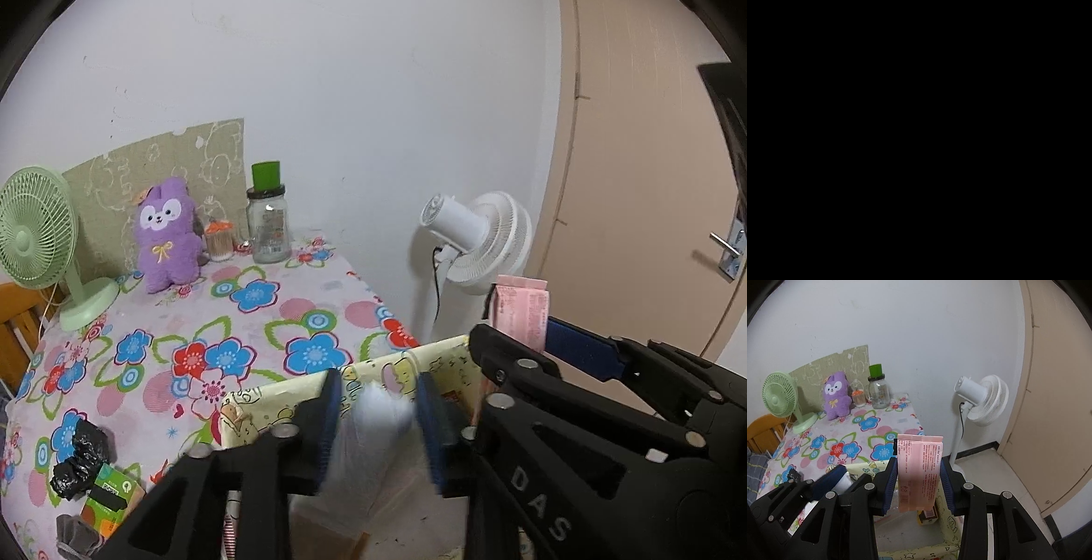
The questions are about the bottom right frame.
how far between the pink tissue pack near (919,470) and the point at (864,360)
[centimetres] 62.8 centimetres or so.
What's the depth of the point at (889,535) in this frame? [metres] Maybe 0.178 metres.
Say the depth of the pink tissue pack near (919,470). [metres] It's 0.115 metres away.
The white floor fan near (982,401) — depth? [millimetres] Its depth is about 605 millimetres.
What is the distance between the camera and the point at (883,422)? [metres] About 0.480 metres.
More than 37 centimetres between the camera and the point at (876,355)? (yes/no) yes
